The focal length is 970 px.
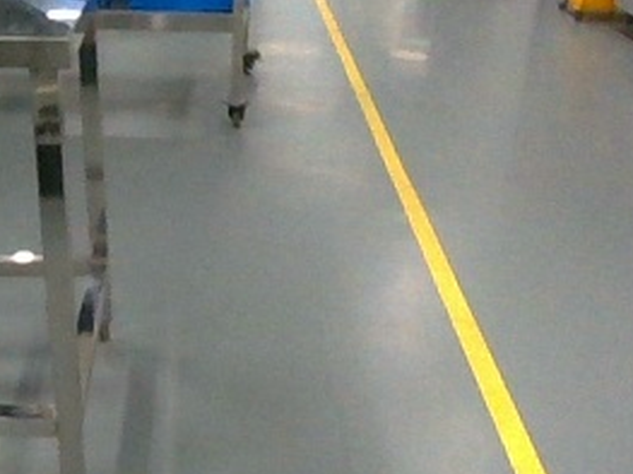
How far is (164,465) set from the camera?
170.4cm

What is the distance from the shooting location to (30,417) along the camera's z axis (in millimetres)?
1490

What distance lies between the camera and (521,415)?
6.380 feet

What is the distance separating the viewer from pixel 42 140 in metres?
1.282
